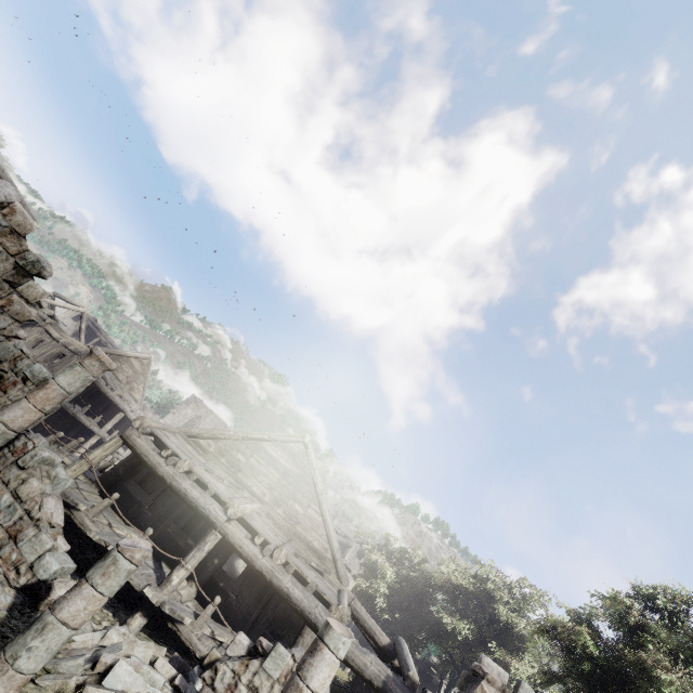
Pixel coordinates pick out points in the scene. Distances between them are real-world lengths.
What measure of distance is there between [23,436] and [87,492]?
3667 millimetres

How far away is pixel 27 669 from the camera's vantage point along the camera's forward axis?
15.6 ft

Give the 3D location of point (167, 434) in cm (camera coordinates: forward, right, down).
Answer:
(1255, -649, 320)

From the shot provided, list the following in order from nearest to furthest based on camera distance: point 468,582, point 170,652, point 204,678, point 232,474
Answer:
point 204,678 → point 170,652 → point 232,474 → point 468,582

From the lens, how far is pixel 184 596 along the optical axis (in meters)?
9.95

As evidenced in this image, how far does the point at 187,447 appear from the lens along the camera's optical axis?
1317 cm

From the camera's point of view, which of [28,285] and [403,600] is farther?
[403,600]

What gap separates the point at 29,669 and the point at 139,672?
1.83 metres

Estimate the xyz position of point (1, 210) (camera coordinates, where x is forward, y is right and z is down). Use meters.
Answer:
(6.51, -6.48, -2.55)

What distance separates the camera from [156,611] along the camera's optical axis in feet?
28.6

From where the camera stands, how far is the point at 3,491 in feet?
26.0

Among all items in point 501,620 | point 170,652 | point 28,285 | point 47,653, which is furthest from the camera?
point 501,620

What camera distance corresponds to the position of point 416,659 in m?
28.0

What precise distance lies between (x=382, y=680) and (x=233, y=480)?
24.8ft

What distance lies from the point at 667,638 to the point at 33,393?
15536 millimetres

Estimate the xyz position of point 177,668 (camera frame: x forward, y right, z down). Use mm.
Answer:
(7008, -3427, 6515)

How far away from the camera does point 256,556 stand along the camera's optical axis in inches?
391

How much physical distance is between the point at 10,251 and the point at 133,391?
2548 cm

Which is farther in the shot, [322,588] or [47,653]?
[322,588]

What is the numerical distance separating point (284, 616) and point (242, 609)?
14351 millimetres

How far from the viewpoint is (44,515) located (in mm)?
7891

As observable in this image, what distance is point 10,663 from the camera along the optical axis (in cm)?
469

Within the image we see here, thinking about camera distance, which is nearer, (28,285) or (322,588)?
(28,285)
